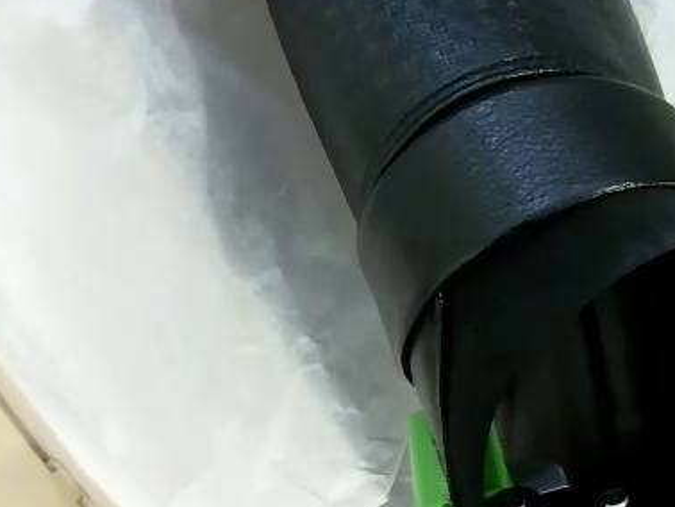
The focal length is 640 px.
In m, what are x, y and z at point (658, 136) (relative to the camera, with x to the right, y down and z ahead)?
(0.055, -0.021, 0.101)

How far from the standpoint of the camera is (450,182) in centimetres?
10.7

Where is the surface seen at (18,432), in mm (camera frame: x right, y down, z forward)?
(-167, 91, 301)

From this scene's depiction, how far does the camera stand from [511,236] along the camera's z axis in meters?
0.098

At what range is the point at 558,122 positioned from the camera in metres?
0.101

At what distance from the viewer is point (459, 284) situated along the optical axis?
101 millimetres

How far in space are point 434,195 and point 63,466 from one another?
0.942 feet

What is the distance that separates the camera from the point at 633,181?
0.096 meters

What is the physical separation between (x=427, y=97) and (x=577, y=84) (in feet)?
0.088

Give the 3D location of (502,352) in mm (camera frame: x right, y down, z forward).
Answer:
(26, 16, 100)

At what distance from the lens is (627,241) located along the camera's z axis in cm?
9.5

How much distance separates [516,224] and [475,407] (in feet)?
0.104

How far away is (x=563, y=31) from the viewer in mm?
110

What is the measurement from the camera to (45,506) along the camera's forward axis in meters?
0.307

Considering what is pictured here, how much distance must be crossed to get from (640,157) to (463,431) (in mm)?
55

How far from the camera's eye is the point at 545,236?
9.7cm
